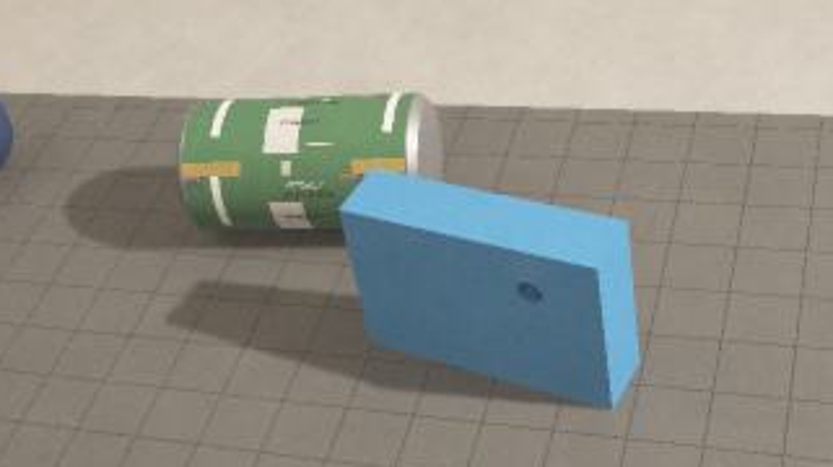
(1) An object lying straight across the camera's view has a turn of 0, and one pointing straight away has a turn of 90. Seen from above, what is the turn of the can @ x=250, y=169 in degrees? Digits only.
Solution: 9
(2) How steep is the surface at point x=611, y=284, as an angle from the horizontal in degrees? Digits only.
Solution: 89
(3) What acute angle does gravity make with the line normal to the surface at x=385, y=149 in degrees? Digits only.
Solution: 42
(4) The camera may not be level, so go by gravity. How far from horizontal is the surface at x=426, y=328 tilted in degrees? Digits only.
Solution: 90
